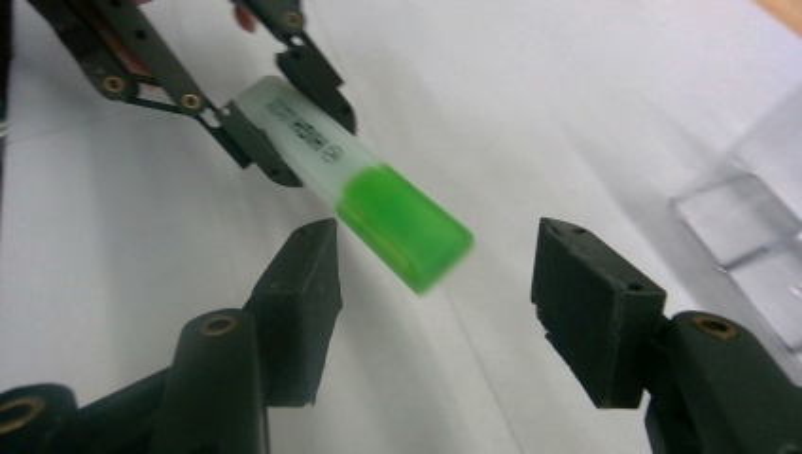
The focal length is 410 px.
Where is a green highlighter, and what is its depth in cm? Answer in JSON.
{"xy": [407, 229], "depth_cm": 12.3}
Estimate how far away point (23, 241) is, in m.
0.205
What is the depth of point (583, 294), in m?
0.080
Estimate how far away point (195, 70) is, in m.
0.261
